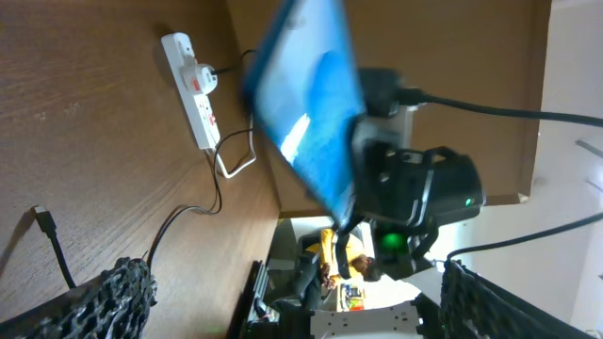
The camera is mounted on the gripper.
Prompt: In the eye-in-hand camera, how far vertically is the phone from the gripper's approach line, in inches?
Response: 1.7 inches up

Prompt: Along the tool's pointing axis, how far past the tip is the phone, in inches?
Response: About 2.3 inches

